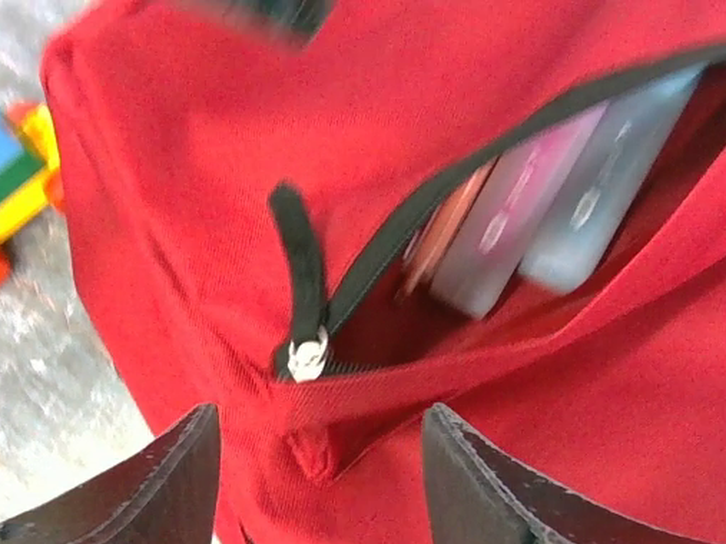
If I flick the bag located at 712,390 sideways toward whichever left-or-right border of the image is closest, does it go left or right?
right

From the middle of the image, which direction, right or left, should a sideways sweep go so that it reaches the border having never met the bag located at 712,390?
left

